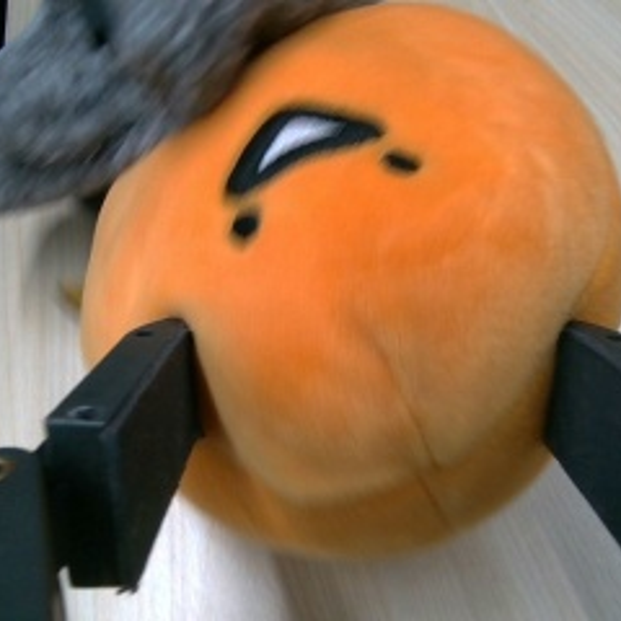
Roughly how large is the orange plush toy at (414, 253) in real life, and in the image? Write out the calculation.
Real span ≈ 8.4 cm
Edge pixels: (207, 432), (581, 109)
Span in pixels = sqrt((581 - 207)^2 + (432 - 109)^2) = 494 px
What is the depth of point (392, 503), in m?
0.088
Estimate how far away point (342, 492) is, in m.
0.086
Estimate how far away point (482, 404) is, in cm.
8.5
